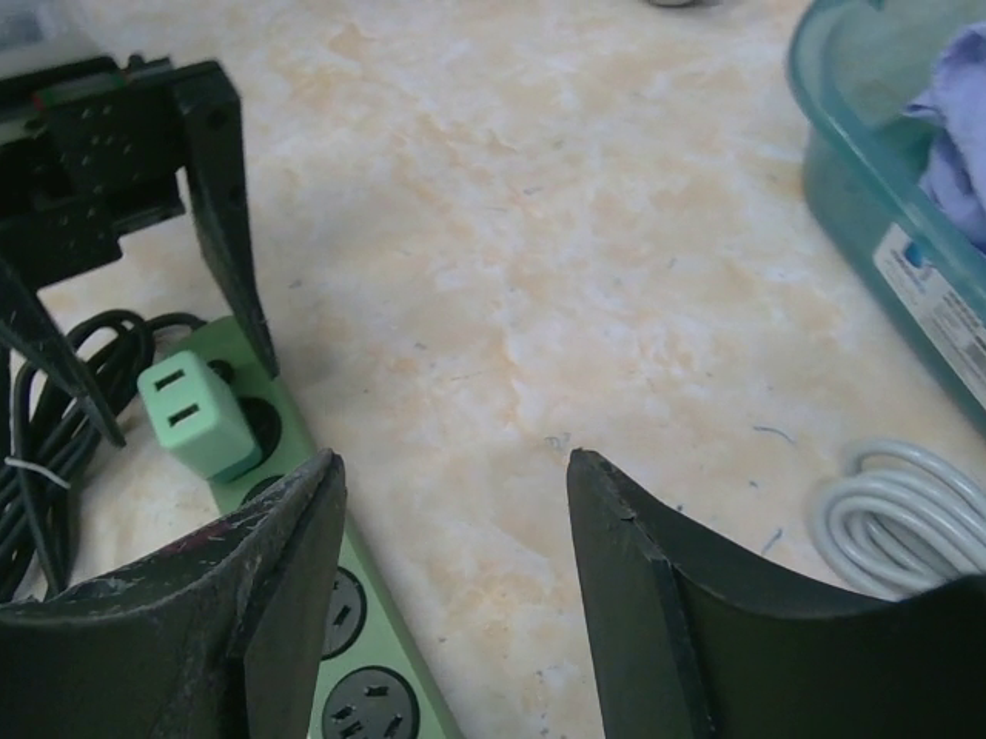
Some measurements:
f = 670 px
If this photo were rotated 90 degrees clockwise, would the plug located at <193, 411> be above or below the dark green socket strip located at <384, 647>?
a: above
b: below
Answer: a
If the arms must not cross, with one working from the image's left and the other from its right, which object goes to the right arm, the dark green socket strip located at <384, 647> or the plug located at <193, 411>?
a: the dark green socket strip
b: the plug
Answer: a
